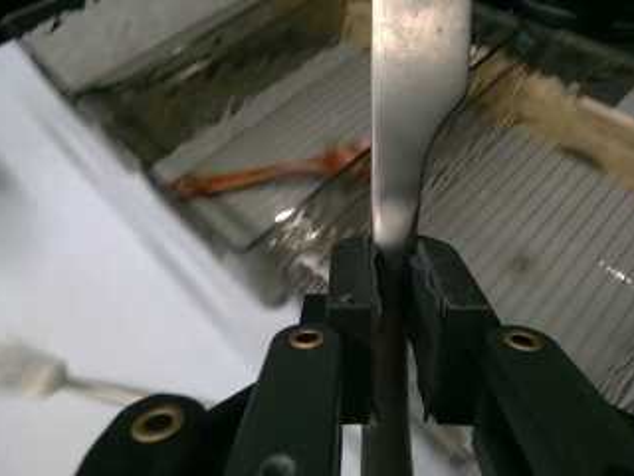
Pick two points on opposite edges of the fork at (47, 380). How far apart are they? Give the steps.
True span ≈ 2.6 cm
Opposite edges: (42, 397), (55, 356)
Span in the image = √((55 - 42)² + (397 - 356)²) = 43 px
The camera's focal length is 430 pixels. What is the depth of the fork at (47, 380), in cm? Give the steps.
Distance = focal length × true span / span in the image = 430 × 2.6 / 43 = 26.0 cm
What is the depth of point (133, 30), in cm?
42.6
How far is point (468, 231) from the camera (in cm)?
30.3
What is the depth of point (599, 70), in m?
0.294
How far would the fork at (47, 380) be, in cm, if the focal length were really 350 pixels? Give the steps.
Distance = focal length × true span / span in the image = 350 × 2.6 / 43 = 21.2 cm
